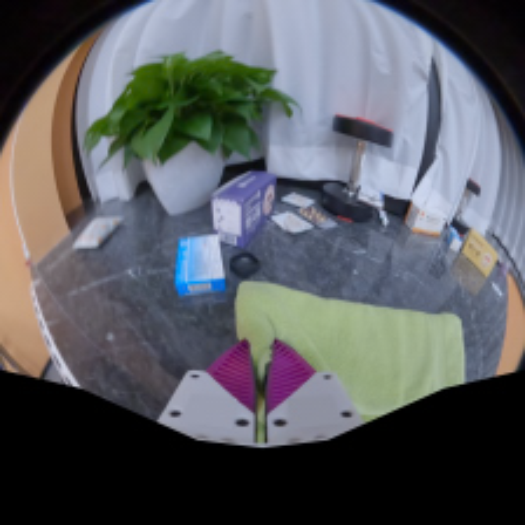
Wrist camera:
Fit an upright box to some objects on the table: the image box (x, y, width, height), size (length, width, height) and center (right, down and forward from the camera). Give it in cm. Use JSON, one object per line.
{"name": "blue box", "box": [176, 234, 49, 61], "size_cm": [10.8, 7.5, 2.5], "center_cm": [-9.9, 0.3, 32.1]}

